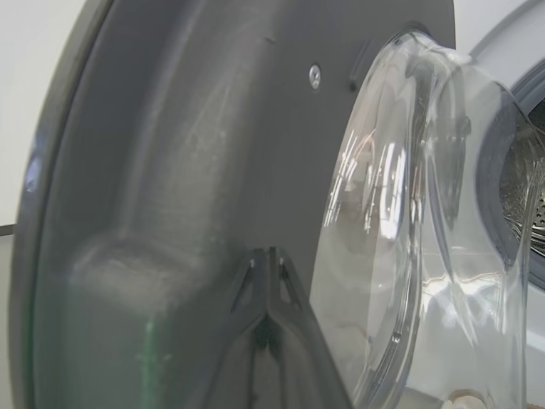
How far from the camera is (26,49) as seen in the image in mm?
738

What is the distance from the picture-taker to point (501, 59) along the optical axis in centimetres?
38.5

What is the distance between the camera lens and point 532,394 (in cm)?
49.1

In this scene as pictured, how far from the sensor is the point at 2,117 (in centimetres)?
78.5

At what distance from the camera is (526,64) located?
37.6 centimetres

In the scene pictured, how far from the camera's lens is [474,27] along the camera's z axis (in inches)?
14.80

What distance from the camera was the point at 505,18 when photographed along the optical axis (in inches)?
14.05

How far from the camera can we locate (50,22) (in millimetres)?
737

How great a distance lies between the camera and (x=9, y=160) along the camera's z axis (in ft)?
2.724
